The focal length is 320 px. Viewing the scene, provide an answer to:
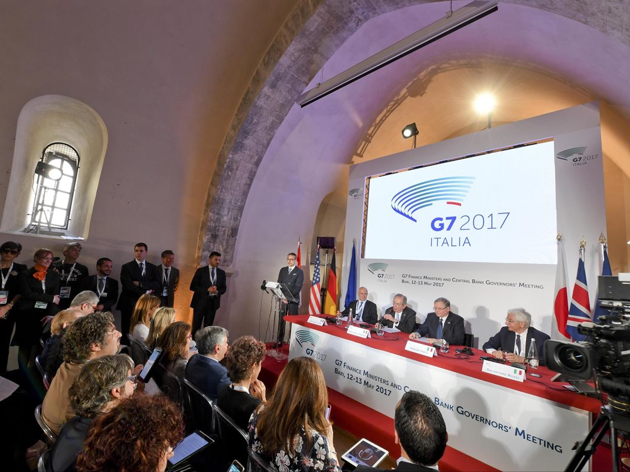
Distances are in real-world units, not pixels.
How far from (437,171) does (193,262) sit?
176 inches

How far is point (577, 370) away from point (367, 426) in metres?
1.66

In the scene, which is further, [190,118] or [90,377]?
[190,118]

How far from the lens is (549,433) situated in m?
1.96

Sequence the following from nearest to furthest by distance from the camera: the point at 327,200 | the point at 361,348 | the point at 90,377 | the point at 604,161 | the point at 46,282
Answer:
the point at 90,377, the point at 361,348, the point at 46,282, the point at 604,161, the point at 327,200

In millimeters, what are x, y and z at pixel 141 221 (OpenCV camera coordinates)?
(-2801, -233, 5055)

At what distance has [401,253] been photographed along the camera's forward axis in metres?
5.65

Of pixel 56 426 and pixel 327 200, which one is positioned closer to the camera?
pixel 56 426

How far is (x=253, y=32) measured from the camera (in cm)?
497

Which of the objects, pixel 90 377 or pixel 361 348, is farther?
pixel 361 348

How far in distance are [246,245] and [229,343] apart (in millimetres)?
1857

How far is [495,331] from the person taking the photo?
4458 millimetres

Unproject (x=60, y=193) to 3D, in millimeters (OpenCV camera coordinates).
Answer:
(-3969, -658, 4843)

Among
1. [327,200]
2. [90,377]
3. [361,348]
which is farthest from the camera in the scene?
[327,200]

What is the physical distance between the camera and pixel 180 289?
5.54m

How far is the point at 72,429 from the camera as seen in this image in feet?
3.77

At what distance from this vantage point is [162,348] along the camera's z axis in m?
2.26

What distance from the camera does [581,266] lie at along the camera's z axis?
388 centimetres

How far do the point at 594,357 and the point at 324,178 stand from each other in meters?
6.13

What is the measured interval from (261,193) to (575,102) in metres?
5.30

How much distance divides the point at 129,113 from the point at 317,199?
4.00 m

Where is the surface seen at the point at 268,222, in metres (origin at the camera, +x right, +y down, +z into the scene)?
(-0.96, -0.29, 6.60)

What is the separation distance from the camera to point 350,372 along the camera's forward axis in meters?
3.14
